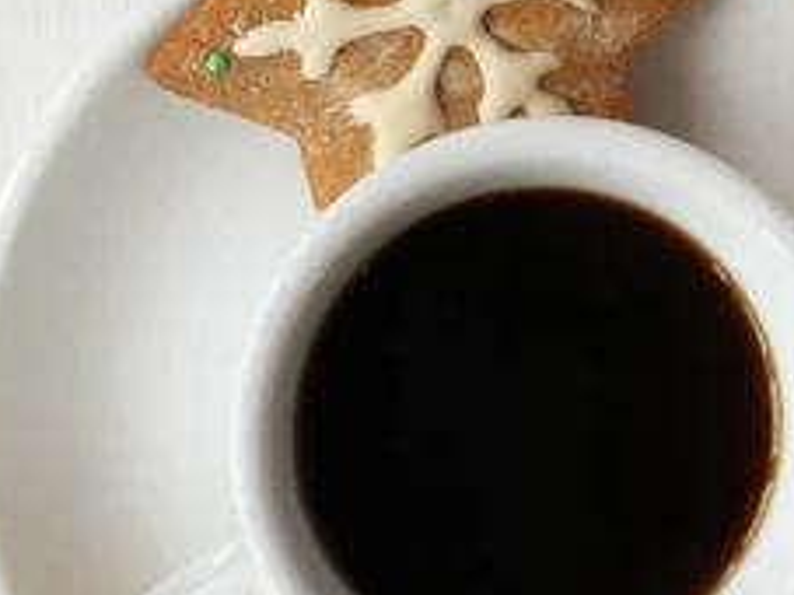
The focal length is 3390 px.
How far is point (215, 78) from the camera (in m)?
0.451
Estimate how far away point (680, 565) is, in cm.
46.4
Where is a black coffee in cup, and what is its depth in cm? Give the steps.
Location: (536, 428)
Edge pixels: (355, 593), (715, 264)
Apparent span = √((715 - 355)² + (593 - 264)²) = 488 px
Real span ≈ 6.6 cm
Distance from the camera = focal length × real span / apparent span = 3390 × 6.6 / 488 = 45.8 cm
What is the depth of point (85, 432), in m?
0.467
